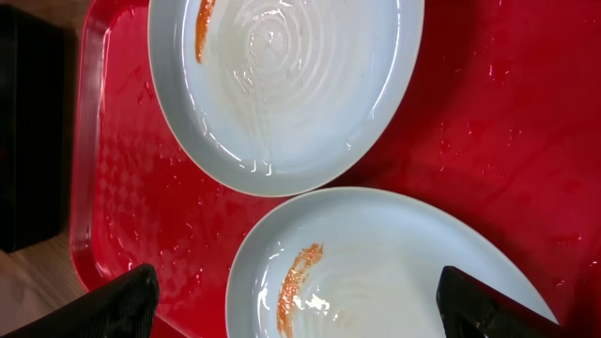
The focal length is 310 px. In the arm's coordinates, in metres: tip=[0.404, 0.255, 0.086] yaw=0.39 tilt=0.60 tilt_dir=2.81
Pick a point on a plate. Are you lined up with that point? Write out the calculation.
Plate: at (374, 242)
Going straight down, the gripper lands at: (368, 223)
Offset right in the picture ≈ 0.002 m
Offset up in the picture ≈ -0.012 m
Picture right, in the arm's axes = (cos(yaw), sin(yaw)) = (cos(0.39), sin(0.39)) = (0.925, 0.380)
Picture up, in the arm's axes = (-sin(yaw), cos(yaw)) = (-0.380, 0.925)
Move = offset right × picture right + offset up × picture up = 0.002 × (0.925, 0.380) + (-0.012) × (-0.380, 0.925) = (0.006, -0.010) m
Goal = tip + move = (0.404, 0.255) + (0.006, -0.010) = (0.410, 0.245) m
Distance to move = √(0.006² + (-0.010)²) = 0.012 m
Lined up (within 0.02 m)? 0.012 < 0.02, so yes
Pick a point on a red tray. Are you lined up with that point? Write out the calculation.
Red tray: at (486, 149)
Going straight down, the gripper lands at: (368, 223)
Offset right in the picture ≈ 0.056 m
Offset up in the picture ≈ 0.042 m
Picture right, in the arm's axes = (cos(yaw), sin(yaw)) = (cos(0.39), sin(0.39)) = (0.925, 0.380)
Picture up, in the arm's axes = (-sin(yaw), cos(yaw)) = (-0.380, 0.925)
Move = offset right × picture right + offset up × picture up = 0.056 × (0.925, 0.380) + 0.042 × (-0.380, 0.925) = (0.036, 0.060) m
Goal = tip + move = (0.404, 0.255) + (0.036, 0.060) = (0.440, 0.315) m
Distance to move = √(0.036² + 0.060²) = 0.070 m
Lined up (within 0.02 m)? 0.070 ≥ 0.02, so no
